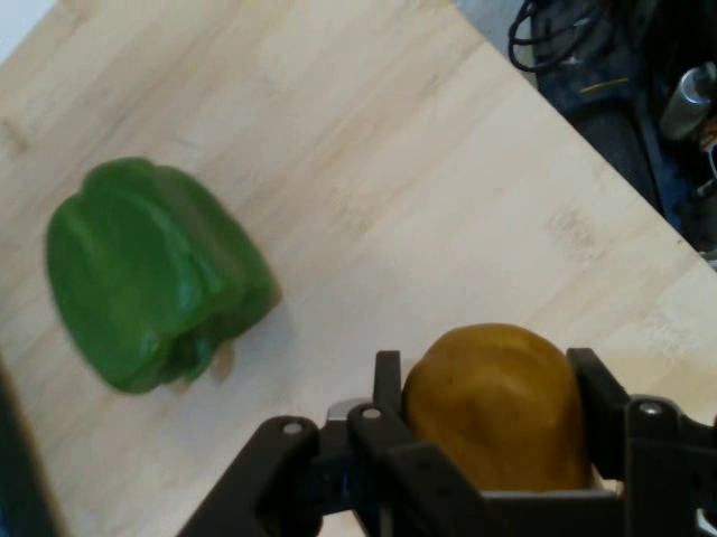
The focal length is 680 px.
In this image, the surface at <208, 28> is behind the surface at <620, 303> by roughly 5 cm.
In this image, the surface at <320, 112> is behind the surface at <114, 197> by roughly 5 cm.
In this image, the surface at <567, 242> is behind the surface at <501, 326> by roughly 10 cm.
